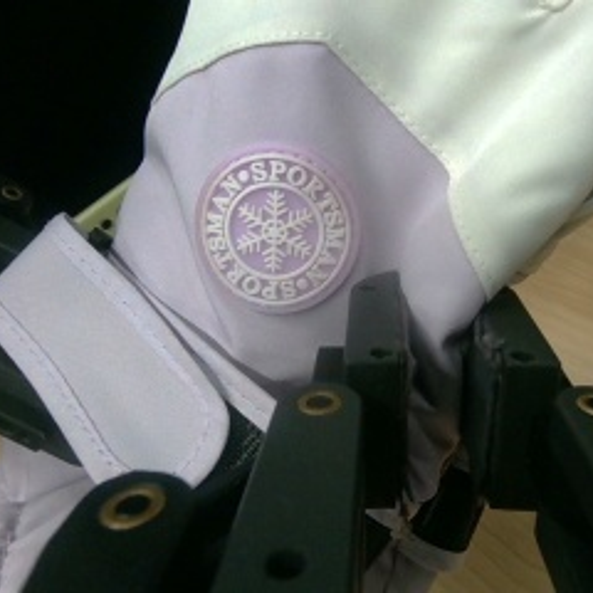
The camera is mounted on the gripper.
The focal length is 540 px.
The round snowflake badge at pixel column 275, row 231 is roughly 2.8 centimeters across.
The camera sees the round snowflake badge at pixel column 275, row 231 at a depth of 9.4 centimeters.
